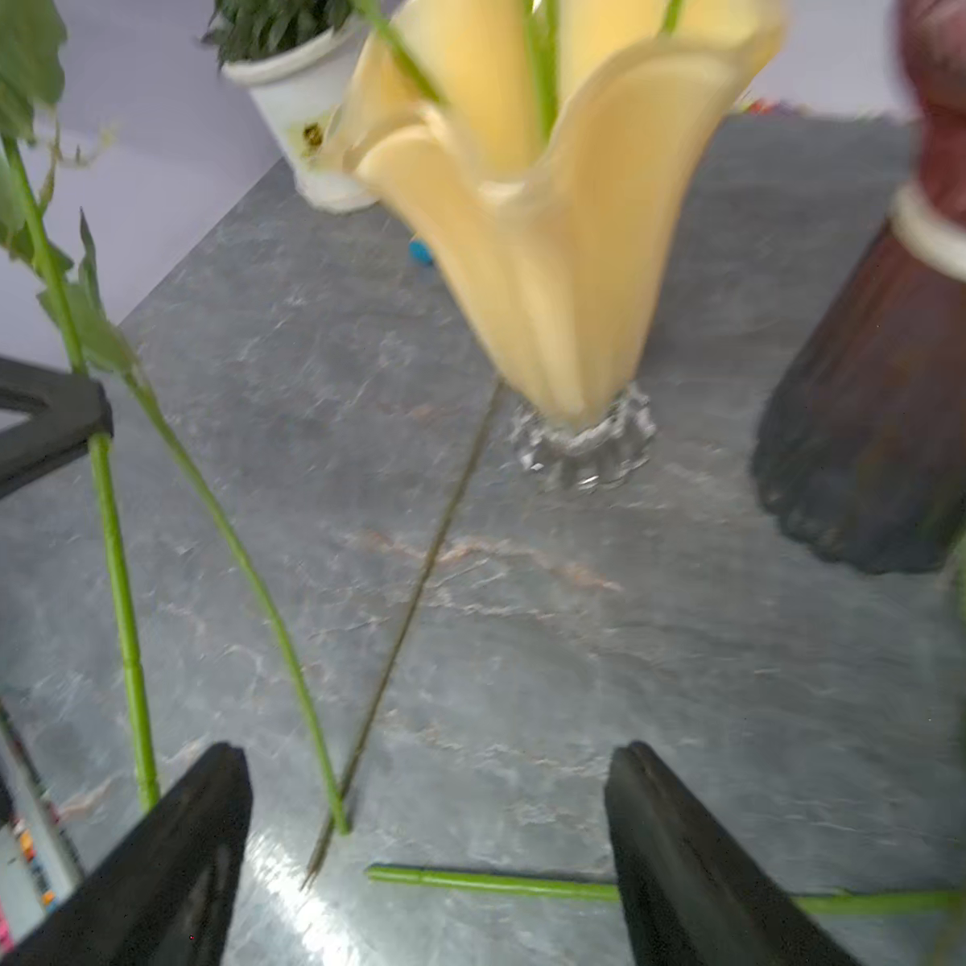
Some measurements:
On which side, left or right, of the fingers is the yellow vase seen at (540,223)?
right

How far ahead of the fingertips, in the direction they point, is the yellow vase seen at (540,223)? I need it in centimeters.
roughly 11.6 cm

